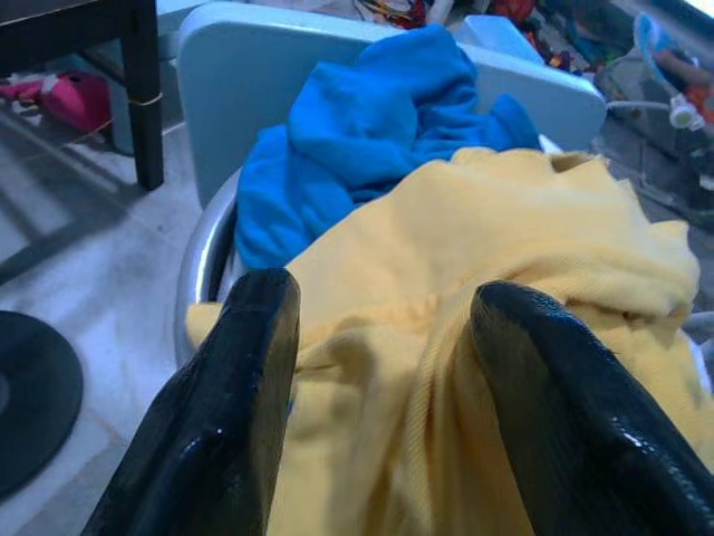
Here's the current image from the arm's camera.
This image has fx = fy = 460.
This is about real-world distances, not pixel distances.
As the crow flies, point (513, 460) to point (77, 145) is 111.0cm.
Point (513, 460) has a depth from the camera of 8.2cm.
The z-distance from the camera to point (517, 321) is 8.0cm.
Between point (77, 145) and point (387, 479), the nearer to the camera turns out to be point (387, 479).
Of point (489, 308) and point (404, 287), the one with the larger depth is point (404, 287).
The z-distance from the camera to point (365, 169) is 22.6cm.
